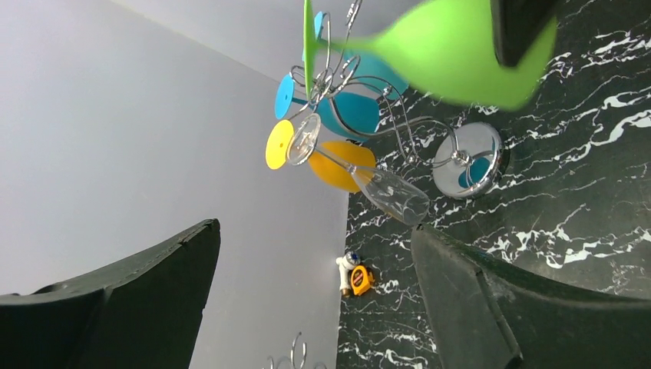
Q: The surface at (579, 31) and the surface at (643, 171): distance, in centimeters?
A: My estimate is 24.8 centimeters.
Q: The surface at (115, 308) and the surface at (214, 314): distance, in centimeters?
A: My estimate is 65.9 centimeters.
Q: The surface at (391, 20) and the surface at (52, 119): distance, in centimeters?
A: My estimate is 71.7 centimeters.
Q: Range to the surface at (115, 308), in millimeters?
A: Approximately 73 millimeters.
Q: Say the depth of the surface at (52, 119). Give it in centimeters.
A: 62.0 centimeters or so.
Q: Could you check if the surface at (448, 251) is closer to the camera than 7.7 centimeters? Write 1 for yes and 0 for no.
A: 0
